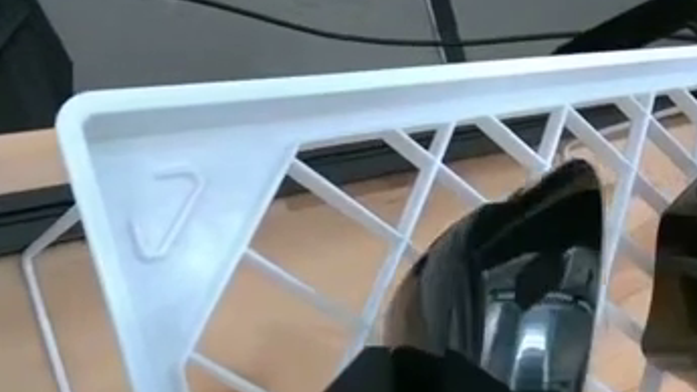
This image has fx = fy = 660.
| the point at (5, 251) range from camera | 23.8 centimeters |
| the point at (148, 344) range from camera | 12.4 centimeters |
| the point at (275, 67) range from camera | 134.2 centimeters |
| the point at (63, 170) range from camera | 24.8 centimeters |
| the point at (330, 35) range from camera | 143.4 centimeters |
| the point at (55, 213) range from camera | 24.6 centimeters |
